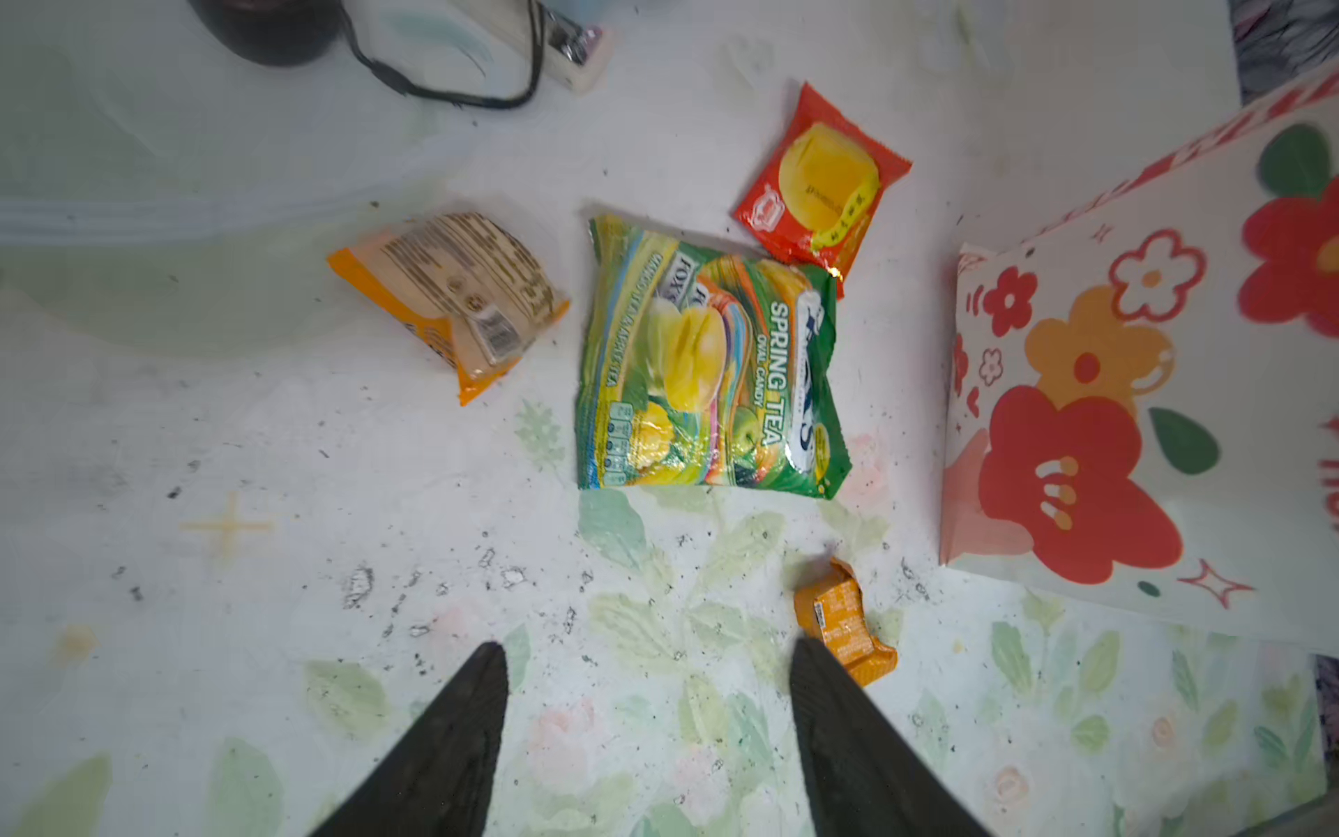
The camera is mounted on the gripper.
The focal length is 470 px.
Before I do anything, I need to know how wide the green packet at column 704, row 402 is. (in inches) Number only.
5.4

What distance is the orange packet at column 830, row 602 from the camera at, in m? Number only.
0.267

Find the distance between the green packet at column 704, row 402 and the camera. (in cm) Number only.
24.3

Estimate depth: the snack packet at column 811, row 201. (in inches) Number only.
11.2

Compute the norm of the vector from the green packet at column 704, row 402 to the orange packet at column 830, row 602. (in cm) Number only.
13.2

